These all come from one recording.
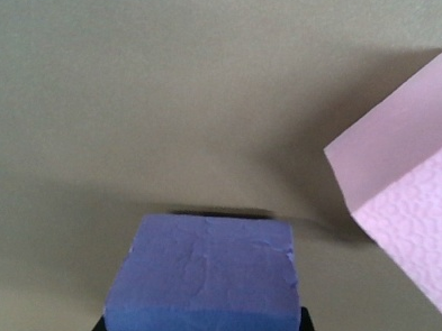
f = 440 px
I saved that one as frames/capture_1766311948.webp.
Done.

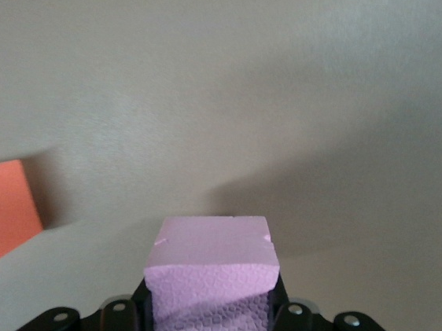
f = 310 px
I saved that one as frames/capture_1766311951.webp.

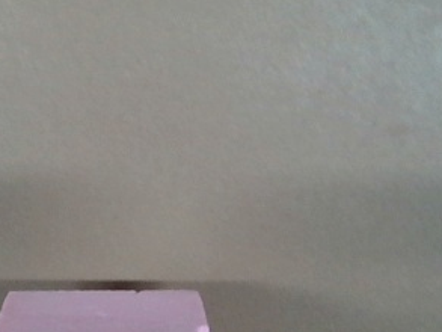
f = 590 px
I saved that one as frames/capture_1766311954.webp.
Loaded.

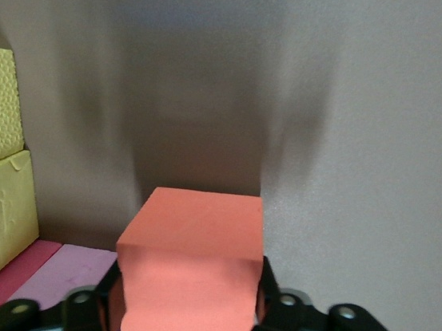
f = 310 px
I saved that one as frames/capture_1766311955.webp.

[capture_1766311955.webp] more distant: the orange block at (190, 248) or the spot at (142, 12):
The spot at (142, 12).
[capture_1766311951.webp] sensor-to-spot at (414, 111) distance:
21.6 cm.
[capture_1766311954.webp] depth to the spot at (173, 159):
21.2 cm.
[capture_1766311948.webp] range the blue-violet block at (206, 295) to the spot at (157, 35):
9.8 cm.
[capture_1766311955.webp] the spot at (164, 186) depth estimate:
18.8 cm.
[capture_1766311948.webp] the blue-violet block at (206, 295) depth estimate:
13.6 cm.
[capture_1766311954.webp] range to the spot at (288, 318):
22.2 cm.
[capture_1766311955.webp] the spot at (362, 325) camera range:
10.1 cm.
